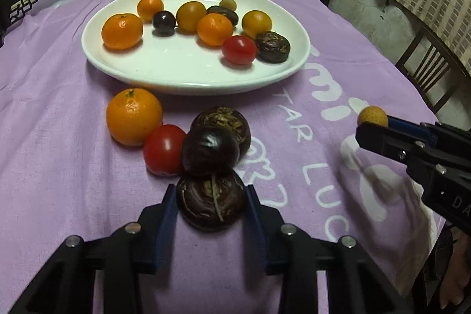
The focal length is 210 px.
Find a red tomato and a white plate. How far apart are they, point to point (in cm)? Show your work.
Red tomato: at (162, 149), depth ≈ 11.7 cm
White plate: at (173, 64), depth ≈ 18.7 cm
Gap across the image ≈ 7.7 cm
Depth gap = 18.7 - 11.7 = 7.0 cm
Distance = √(gap across the image² + depth gap²) = √(7.7² + 7.0²) = 10.4 cm
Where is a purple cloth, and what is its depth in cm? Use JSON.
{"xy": [33, 168], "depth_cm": 11.7}
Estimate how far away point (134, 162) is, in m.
0.135
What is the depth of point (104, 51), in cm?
18.1
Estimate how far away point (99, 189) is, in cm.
12.0
